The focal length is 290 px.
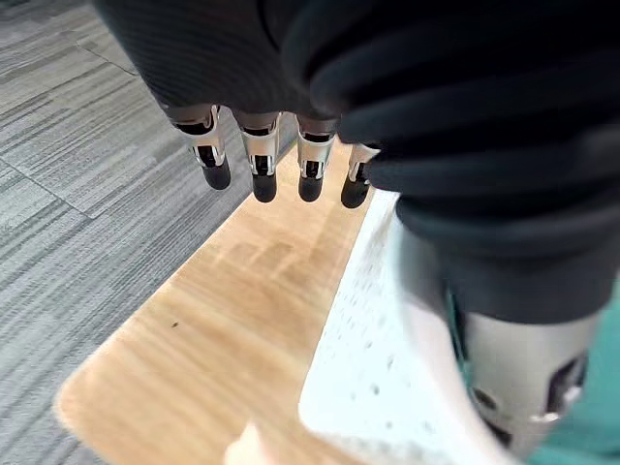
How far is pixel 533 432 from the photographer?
0.057 meters

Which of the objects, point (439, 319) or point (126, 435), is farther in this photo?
point (126, 435)

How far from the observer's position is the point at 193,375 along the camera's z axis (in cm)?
12.3

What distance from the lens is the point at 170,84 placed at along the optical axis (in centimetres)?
6.3

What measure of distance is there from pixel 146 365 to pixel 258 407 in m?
0.049

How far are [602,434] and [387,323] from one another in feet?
0.321

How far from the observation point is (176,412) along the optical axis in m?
0.116

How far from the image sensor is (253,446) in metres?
0.113

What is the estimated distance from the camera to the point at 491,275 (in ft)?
0.174

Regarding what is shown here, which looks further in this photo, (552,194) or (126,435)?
(126,435)

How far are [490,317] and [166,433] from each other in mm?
123

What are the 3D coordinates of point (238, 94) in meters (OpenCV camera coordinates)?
(-0.017, -0.032, 0.064)

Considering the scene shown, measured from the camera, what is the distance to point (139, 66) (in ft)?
0.232

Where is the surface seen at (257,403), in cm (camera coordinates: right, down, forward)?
(-2.5, 6.6, 12.1)

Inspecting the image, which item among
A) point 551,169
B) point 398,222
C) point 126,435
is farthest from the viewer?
point 126,435

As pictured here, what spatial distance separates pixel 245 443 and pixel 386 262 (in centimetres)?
9.8

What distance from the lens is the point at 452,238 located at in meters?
0.055

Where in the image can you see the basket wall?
[388,368]
